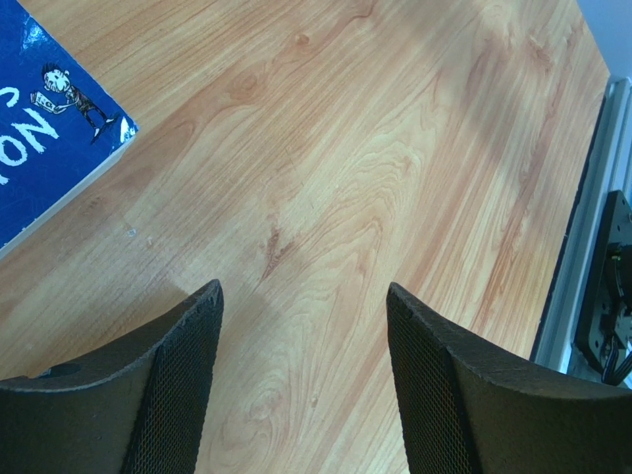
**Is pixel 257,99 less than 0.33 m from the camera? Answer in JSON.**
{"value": true}

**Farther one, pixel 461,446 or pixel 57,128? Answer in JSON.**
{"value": "pixel 57,128"}

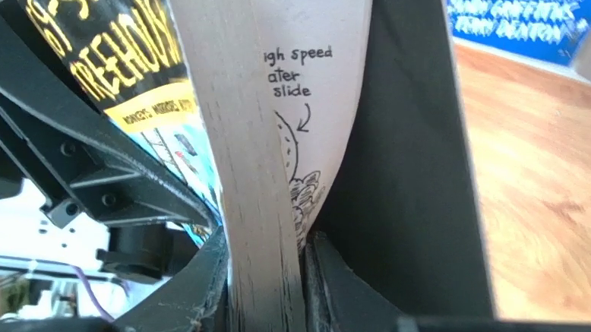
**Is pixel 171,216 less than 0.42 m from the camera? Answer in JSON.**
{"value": true}

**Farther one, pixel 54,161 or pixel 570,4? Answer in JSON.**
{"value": "pixel 570,4"}

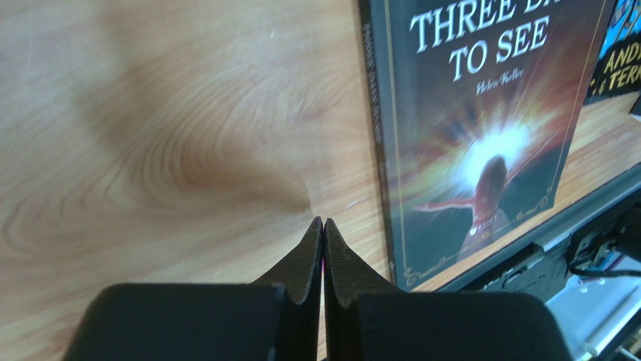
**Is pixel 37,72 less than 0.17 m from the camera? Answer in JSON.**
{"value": true}

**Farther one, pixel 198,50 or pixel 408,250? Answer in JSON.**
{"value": "pixel 408,250"}

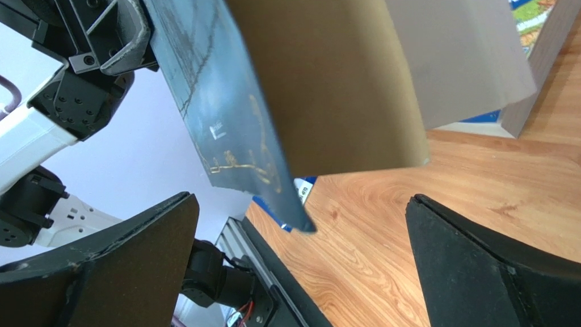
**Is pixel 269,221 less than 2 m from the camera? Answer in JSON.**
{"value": true}

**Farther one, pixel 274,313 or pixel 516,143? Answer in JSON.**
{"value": "pixel 274,313"}

